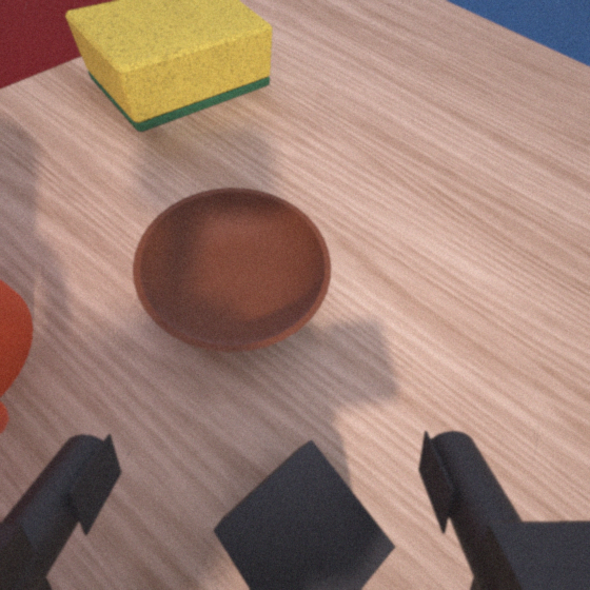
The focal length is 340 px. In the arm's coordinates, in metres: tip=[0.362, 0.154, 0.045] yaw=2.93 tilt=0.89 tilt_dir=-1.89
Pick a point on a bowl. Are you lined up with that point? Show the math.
Bowl: pixel (232, 270)
Going straight down, the gripper lands at: (262, 460)
Error right in the picture ≈ -0.019 m
Error up in the picture ≈ 0.087 m
Picture right, in the arm's axes = (cos(yaw), sin(yaw)) = (cos(2.93), sin(2.93)) = (-0.978, 0.210)
Picture up, in the arm's axes = (-sin(yaw), cos(yaw)) = (-0.210, -0.978)
Move = error right * picture right + error up * picture up = -0.019 * (-0.978, 0.210) + 0.087 * (-0.210, -0.978) = (0.000, -0.089) m
Target = tip + move = (0.362, 0.154) + (0.000, -0.089) = (0.362, 0.065) m
Distance to move = sqrt(0.000^2 + (-0.089)^2) = 0.089 m
Lined up (within 0.02 m)? 0.089 >= 0.02, so no
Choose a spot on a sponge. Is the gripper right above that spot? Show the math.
Sponge: pixel (172, 55)
Going straight down, the gripper lands at: (262, 460)
Error right in the picture ≈ -0.060 m
Error up in the picture ≈ 0.209 m
Picture right, in the arm's axes = (cos(yaw), sin(yaw)) = (cos(2.93), sin(2.93)) = (-0.978, 0.210)
Picture up, in the arm's axes = (-sin(yaw), cos(yaw)) = (-0.210, -0.978)
Move = error right * picture right + error up * picture up = -0.060 * (-0.978, 0.210) + 0.209 * (-0.210, -0.978) = (0.015, -0.217) m
Target = tip + move = (0.362, 0.154) + (0.015, -0.217) = (0.377, -0.063) m
Distance to move = sqrt(0.015^2 + (-0.217)^2) = 0.218 m
Lined up (within 0.02 m)? 0.218 >= 0.02, so no
